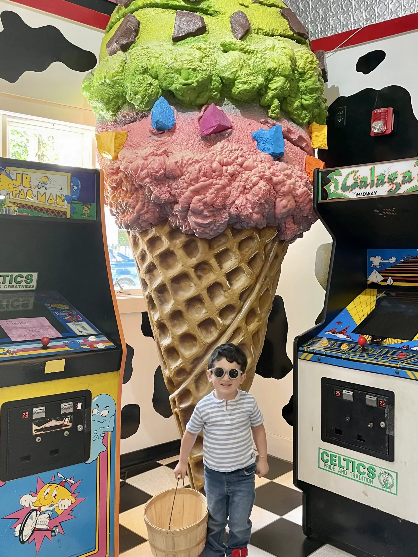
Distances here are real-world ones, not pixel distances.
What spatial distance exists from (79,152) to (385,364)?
7.44 ft

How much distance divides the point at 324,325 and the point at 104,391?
3.71 feet

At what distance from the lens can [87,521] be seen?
7.40 ft

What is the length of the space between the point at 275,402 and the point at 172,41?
2523 millimetres

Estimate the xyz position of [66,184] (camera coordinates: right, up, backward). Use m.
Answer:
(-0.64, 0.42, -2.33)

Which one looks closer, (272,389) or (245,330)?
(245,330)

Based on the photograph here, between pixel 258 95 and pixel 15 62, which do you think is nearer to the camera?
pixel 258 95

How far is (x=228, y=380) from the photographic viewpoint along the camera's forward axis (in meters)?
2.16

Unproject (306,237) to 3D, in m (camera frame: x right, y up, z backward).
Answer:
(0.67, 0.28, -3.49)

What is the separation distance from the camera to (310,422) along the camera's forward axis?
2.54 m

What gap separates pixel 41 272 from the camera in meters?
2.46

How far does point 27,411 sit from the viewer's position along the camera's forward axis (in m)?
2.09

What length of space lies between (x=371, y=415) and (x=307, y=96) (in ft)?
4.95

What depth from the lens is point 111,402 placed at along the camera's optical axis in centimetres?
232

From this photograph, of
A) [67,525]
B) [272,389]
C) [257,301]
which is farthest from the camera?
[272,389]

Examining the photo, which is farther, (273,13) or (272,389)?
(272,389)

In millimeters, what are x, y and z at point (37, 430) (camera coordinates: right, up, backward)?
(-690, -615, -2121)

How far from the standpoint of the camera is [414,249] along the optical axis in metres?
2.58

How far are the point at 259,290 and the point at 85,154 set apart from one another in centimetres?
155

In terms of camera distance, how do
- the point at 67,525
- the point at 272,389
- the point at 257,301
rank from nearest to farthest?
1. the point at 67,525
2. the point at 257,301
3. the point at 272,389

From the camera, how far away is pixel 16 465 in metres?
2.07

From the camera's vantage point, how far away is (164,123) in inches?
89.7

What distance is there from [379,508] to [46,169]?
209cm
